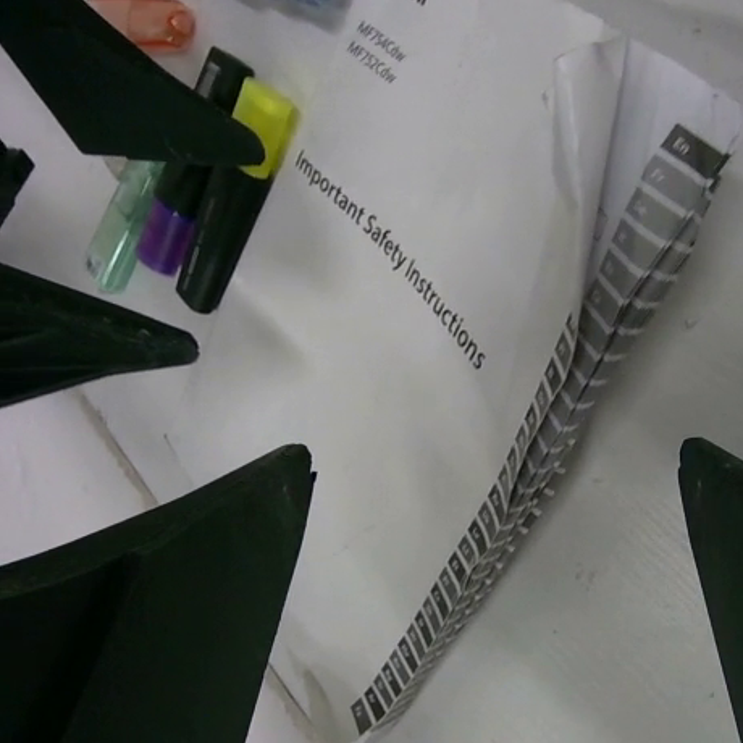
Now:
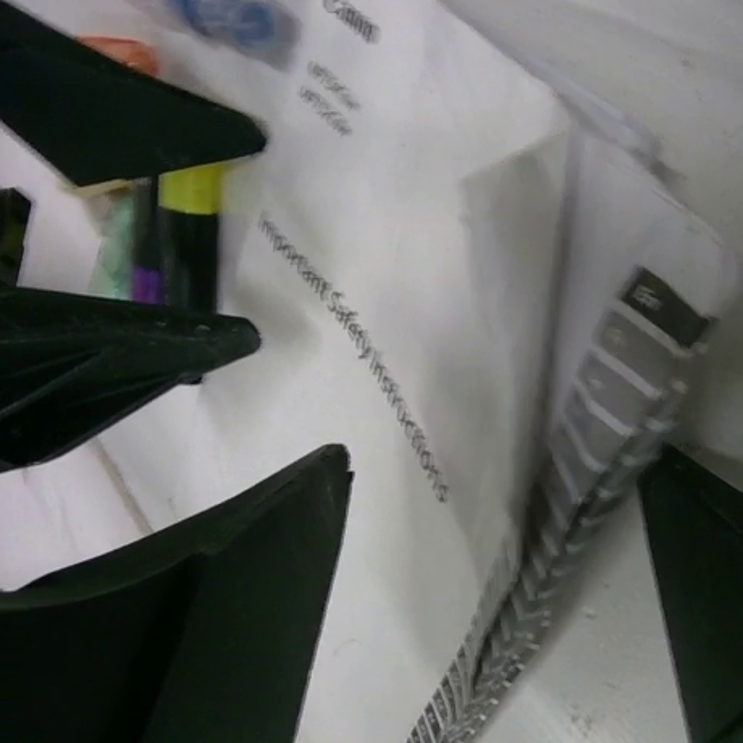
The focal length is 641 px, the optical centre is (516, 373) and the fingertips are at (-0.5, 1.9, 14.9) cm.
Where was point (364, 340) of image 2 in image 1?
[399, 252]
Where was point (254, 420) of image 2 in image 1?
[272, 344]
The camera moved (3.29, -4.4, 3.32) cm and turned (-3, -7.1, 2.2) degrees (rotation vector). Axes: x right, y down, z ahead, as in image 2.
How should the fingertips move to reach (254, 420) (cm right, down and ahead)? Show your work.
Same point in image 1: (272, 344)
Lens distortion: small
Corrected for the turn = (272, 344) rotated by (3, 7.1, -2.2) degrees = (357, 320)
Parallax in x = 357 − 254 = 103 px
Pixels from centre = 357 − 516 = -159 px
Depth = (focal length × move right − pixels from centre × move ahead) ÷ parallax = (641 × 3.29 − (-159) × 3.32) ÷ 103 = (2108.89 − (-527.88)) ÷ 103 = 2636.77 ÷ 103 = 25.6 cm
Right of the camera = (x − centre x) × depth ÷ focal length = (254 − 516) × 25.6 ÷ 641 = -10.5 cm
Down from the camera = (y − centre y) × depth ÷ focal length = (420 − 373) × 25.6 ÷ 641 = 1.9 cm
Offset = (right, down, depth) − fingertips = (-10.5, 1.9, 25.6) − (-0.5, 1.9, 14.9) = (-10.0, 0.0, 10.7) cm
Would closing now pinch that exact spot? no
